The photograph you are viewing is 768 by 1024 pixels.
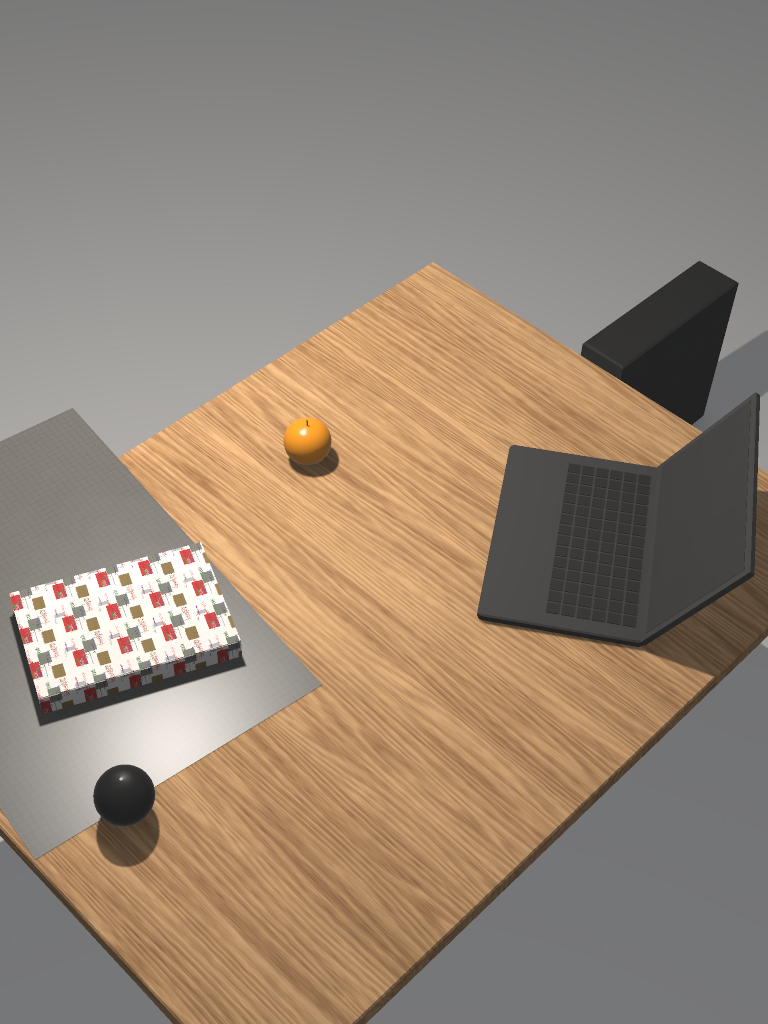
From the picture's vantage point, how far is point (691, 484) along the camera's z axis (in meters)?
1.86

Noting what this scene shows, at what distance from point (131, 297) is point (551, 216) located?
112.6cm

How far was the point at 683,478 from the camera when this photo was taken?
189.0cm

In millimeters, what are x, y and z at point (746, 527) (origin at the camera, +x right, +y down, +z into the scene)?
(425, 18, 1696)

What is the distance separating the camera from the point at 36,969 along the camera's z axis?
7.858 ft

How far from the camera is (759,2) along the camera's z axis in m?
4.62

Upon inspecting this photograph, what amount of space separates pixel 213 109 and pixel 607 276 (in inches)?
50.05

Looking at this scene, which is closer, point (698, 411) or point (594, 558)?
point (594, 558)

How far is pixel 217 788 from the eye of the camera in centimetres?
162.9

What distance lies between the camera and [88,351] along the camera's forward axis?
3.42 meters

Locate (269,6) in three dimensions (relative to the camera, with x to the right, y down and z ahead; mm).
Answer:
(-357, -1577, 4518)

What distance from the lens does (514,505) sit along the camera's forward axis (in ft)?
6.29

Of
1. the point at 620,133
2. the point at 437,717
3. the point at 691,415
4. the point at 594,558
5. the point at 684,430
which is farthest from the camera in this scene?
the point at 620,133

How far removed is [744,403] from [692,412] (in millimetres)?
1430

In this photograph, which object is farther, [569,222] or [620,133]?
[620,133]

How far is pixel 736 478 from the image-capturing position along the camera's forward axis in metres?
1.77

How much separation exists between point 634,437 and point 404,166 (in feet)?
6.99

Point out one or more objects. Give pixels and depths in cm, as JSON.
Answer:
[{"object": "laptop", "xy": [624, 536], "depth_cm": 188.4}, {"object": "ball", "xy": [124, 795], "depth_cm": 154.9}]
